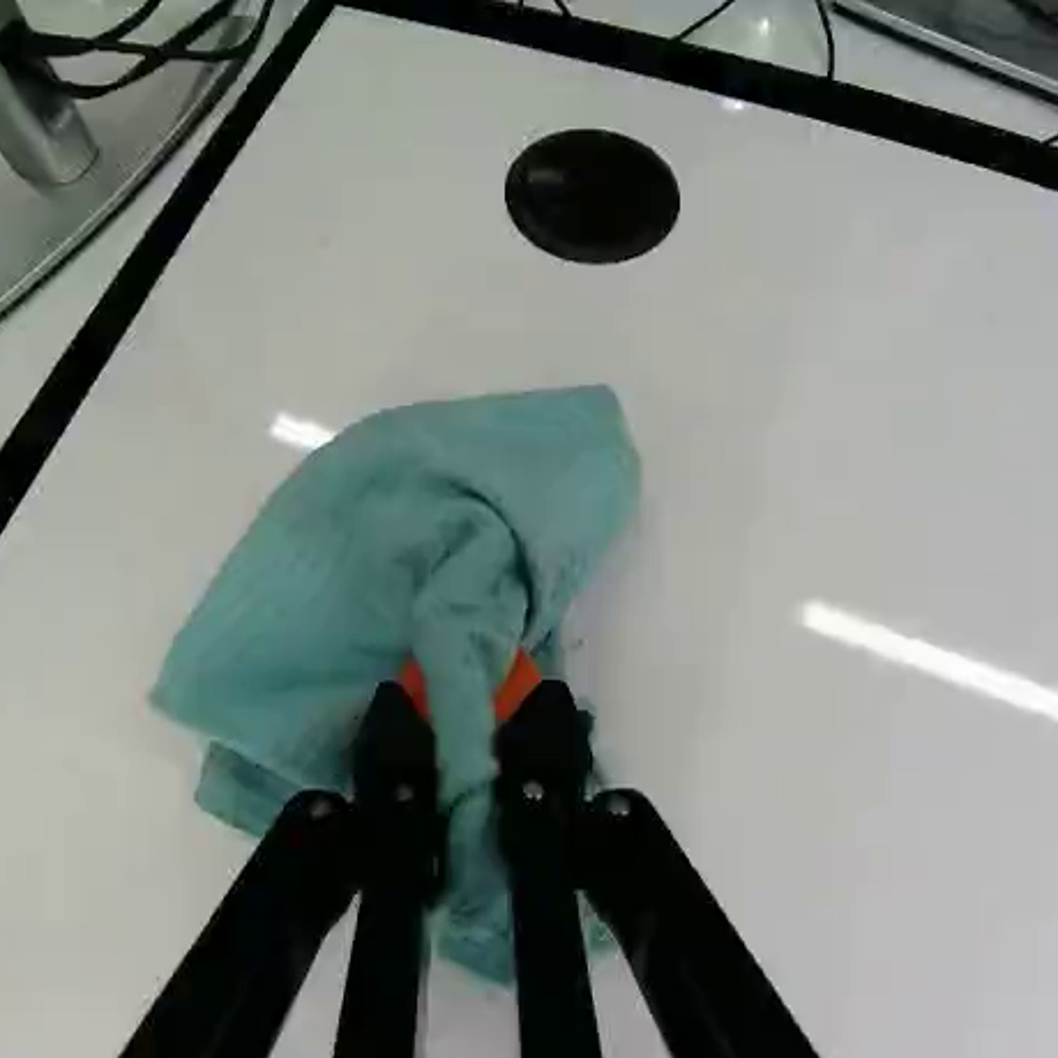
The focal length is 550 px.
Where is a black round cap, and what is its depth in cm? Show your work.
Location: (593, 197)
Edges: (505, 197), (678, 197)
Apparent size = 678 - 505 = 173 px
True size ≈ 8.9 cm
Distance from the camera = focal length * true size / apparent size = 550 * 8.9 / 173 = 28.3 cm
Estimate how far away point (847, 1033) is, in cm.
18.1
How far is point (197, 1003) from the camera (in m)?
0.09
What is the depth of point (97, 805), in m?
0.20
